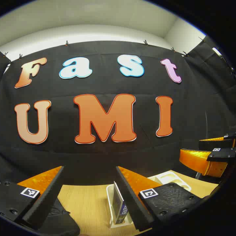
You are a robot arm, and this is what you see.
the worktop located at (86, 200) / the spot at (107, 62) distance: 102.5 centimeters.
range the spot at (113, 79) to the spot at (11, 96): 77.6 centimeters.
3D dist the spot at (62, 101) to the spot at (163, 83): 69.5 centimeters.
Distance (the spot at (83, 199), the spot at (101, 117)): 59.6 centimeters.
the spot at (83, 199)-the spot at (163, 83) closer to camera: The spot at (83, 199).
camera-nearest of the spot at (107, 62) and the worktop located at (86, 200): The worktop located at (86, 200).
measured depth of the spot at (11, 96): 46.3 centimeters.
